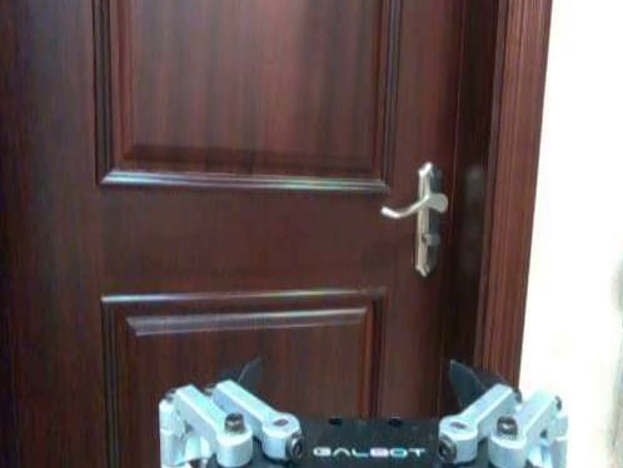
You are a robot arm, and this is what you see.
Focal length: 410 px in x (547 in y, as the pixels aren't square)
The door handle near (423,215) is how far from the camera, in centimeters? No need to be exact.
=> approximately 67 cm
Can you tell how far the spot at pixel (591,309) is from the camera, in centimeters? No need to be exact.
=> approximately 65 cm
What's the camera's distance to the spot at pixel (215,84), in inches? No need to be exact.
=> approximately 24 in
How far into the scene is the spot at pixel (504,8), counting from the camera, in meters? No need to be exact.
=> approximately 0.58 m
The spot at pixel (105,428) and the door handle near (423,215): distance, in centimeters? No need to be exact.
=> approximately 54 cm
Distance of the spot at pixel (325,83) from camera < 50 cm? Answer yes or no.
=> no
